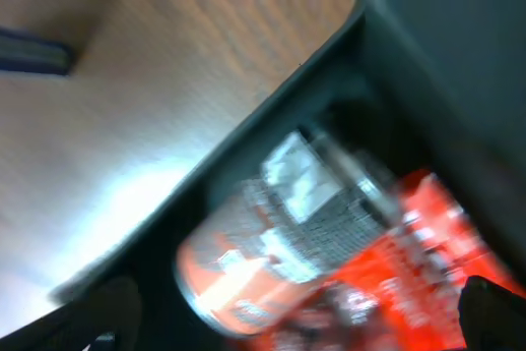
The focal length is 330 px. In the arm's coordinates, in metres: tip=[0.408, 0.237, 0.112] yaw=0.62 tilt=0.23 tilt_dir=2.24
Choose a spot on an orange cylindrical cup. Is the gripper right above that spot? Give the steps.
Orange cylindrical cup: at (270, 244)
Where the gripper would land: (299, 235)
Error right in the picture: about -0.013 m
Error up in the picture: about -0.004 m
Picture right, in the arm's axes = (cos(yaw), sin(yaw)) = (cos(0.62), sin(0.62)) = (0.814, 0.581)
Picture up, in the arm's axes = (-sin(yaw), cos(yaw)) = (-0.581, 0.814)
Move = error right * picture right + error up * picture up = -0.013 * (0.814, 0.581) + (-0.004) * (-0.581, 0.814) = (-0.008, -0.011) m
Goal = tip + move = (0.408, 0.237) + (-0.008, -0.011) = (0.400, 0.226) m
Distance to move = sqrt((-0.008)^2 + (-0.011)^2) = 0.014 m
Lined up (within 0.02 m)? 0.014 < 0.02, so yes
